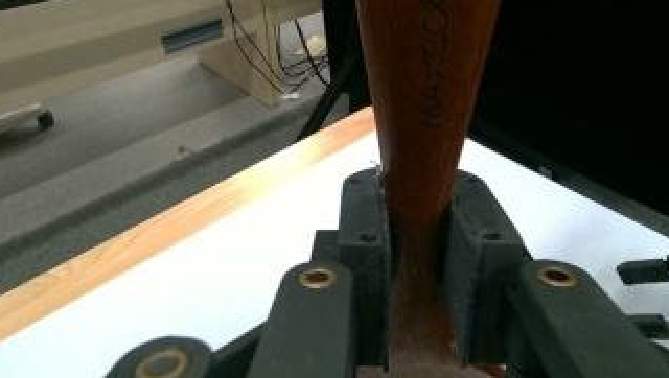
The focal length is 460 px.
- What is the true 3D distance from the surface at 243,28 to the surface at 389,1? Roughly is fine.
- 1.7 m
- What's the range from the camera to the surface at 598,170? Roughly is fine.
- 1.3 m
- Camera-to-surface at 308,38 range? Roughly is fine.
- 2.0 m
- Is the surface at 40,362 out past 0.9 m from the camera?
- no
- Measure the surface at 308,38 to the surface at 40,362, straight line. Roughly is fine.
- 1.8 m
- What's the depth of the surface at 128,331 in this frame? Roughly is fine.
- 0.4 m
